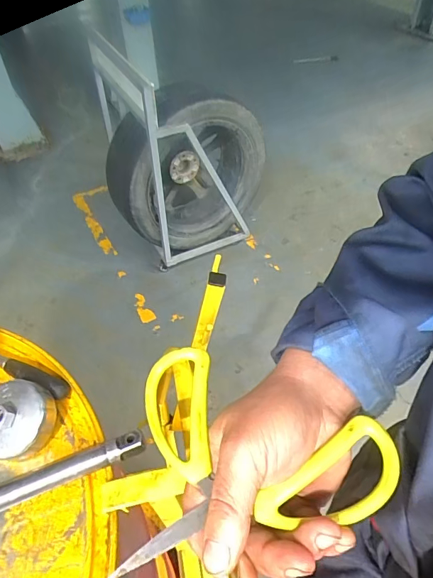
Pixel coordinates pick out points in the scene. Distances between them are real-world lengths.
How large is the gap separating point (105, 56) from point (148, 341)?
1.088m

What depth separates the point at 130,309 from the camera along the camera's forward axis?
171.9 cm

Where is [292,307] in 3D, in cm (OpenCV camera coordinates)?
(32.5, 7.8, 179.6)

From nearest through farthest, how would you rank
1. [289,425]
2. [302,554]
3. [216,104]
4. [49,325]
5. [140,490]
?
[302,554]
[289,425]
[140,490]
[216,104]
[49,325]

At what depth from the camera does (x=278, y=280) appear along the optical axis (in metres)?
1.834

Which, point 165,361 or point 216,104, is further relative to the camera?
point 216,104

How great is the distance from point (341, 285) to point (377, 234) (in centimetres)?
7.0

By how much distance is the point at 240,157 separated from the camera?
1.682m

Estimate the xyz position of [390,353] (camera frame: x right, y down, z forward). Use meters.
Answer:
(0.109, 0.040, 0.262)

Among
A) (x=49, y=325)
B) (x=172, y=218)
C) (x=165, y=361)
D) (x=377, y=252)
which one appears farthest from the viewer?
(x=172, y=218)

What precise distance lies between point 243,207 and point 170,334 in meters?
0.639

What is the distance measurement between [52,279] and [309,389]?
5.443ft

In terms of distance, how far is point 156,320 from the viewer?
5.496 feet

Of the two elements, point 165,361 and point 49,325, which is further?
point 49,325

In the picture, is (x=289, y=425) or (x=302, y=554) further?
(x=289, y=425)

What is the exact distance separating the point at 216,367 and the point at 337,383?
1.278 metres

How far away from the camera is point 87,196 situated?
2.178 m

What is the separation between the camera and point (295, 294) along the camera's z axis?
5.971 feet

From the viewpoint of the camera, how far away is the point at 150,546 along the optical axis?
0.224 m

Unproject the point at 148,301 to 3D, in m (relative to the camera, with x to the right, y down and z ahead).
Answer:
(-0.300, 0.054, 1.827)

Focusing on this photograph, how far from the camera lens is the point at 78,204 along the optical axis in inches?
85.43

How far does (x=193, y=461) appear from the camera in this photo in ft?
0.800

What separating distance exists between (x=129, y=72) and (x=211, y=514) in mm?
1416
